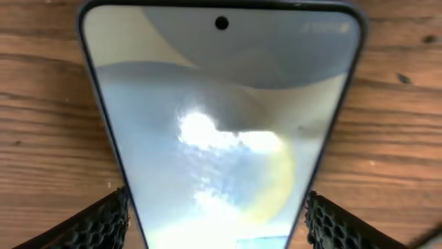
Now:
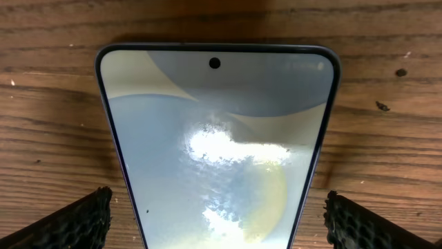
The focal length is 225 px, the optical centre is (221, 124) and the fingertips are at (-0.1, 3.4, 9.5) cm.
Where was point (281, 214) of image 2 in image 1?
[288, 196]
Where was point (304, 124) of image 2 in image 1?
[319, 98]
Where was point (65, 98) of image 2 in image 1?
[44, 68]
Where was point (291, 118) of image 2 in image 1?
[305, 91]
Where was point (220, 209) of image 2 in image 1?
[222, 192]
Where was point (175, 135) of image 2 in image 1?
[173, 111]
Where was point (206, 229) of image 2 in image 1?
[205, 214]
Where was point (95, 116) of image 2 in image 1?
[81, 89]
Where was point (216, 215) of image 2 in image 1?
[217, 198]
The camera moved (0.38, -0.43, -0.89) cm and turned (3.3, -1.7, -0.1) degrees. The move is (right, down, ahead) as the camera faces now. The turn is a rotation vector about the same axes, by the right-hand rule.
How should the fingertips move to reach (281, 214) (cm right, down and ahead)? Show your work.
In image 1: (288, 196)
Lens distortion: small
With the camera's turn undone = (288, 196) rotated by (-3.3, 1.7, 0.1) degrees = (297, 211)
Shift in x = 297 − 281 = 16 px
Pixels from centre = 297 − 221 = 76 px
Depth = (focal length × move right − pixels from centre × move ahead) ÷ shift = (225 × 0.38 − 76 × (-0.89)) ÷ 16 = (85.5 − (-67.64)) ÷ 16 = 153.14 ÷ 16 = 9.6 cm
Right of the camera = (x − centre x) × depth ÷ focal length = (281 − 221) × 9.6 ÷ 225 = 2.6 cm
Down from the camera = (y − centre y) × depth ÷ focal length = (214 − 124) × 9.6 ÷ 225 = 3.8 cm
From the fingertips = (right, down, depth) − fingertips = (2.6, 3.8, 9.6) − (-0.1, 3.4, 9.5) = (2.7, 0.4, 0.1) cm
Between the fingers? maybe
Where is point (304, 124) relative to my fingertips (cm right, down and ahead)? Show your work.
In image 1: (319, 98)
Lens distortion: small
With the camera's turn undone = (319, 98) rotated by (-3.3, 1.7, 0.1) degrees = (327, 111)
Shift in x = 327 − 304 = 23 px
Pixels from centre = 327 − 221 = 106 px
Depth = (focal length × move right − pixels from centre × move ahead) ÷ shift = (225 × 0.38 − 106 × (-0.89)) ÷ 23 = (85.5 − (-94.34)) ÷ 23 = 179.84 ÷ 23 = 7.8 cm
Right of the camera = (x − centre x) × depth ÷ focal length = (304 − 221) × 7.8 ÷ 225 = 2.9 cm
Down from the camera = (y − centre y) × depth ÷ focal length = (124 − 124) × 7.8 ÷ 225 = 0.0 cm
From the fingertips = (right, down, depth) − fingertips = (2.9, 0.0, 7.8) − (-0.1, 3.4, 9.5) = (3.0, -3.4, -1.7) cm
Between the fingers? no
